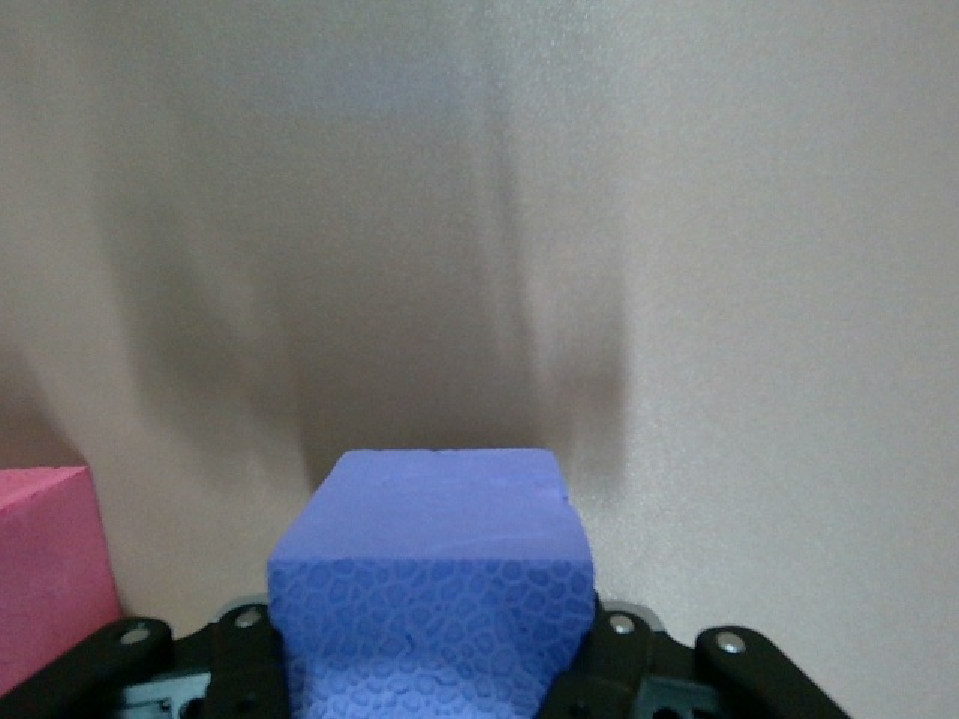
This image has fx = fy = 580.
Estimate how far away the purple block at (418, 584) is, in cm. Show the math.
True span: about 5.8 cm
Opposite edges: (268, 584), (592, 584)
Span in pixels = 592 - 268 = 324 px
Distance = focal length * true span / span in pixels = 580 * 5.8 / 324 = 10.4 cm
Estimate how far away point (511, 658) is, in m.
0.105
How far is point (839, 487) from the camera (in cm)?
17.1
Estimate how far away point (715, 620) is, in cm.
18.0
